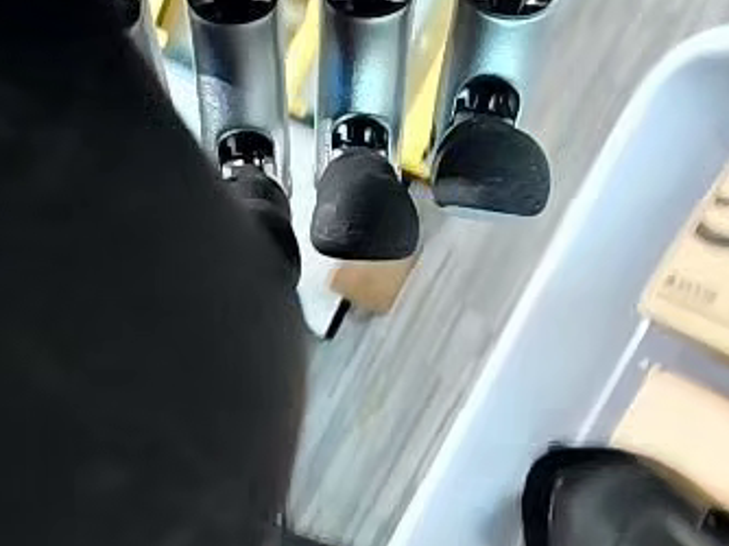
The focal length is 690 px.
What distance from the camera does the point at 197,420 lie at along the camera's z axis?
68 millimetres

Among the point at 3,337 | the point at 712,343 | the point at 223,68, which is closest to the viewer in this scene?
the point at 3,337

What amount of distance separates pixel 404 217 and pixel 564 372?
29.5 cm

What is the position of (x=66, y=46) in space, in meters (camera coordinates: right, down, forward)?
(-0.026, -0.019, 0.058)

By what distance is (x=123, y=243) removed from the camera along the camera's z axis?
2.47 inches

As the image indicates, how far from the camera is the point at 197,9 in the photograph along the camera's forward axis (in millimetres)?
135

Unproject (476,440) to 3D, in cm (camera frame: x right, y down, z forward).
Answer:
(7.0, 10.6, 44.3)

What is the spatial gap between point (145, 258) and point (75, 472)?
0.067 ft

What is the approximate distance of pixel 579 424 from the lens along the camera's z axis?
427 mm

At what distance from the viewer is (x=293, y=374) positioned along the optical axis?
0.291 ft

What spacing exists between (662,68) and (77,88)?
0.41 m

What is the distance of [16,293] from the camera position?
56 mm

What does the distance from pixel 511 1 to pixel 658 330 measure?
324mm

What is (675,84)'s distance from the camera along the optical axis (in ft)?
1.28

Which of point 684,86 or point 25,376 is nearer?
point 25,376

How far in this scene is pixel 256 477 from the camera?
0.267 ft

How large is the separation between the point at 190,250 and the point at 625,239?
377 millimetres

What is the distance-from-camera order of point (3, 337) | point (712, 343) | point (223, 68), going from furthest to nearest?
point (712, 343), point (223, 68), point (3, 337)

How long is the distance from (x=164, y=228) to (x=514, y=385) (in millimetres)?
392

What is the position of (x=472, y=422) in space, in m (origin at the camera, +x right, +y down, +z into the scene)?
(0.068, 0.095, 0.444)

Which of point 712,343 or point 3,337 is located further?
point 712,343

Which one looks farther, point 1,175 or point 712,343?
point 712,343

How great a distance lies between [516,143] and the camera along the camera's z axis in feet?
0.51
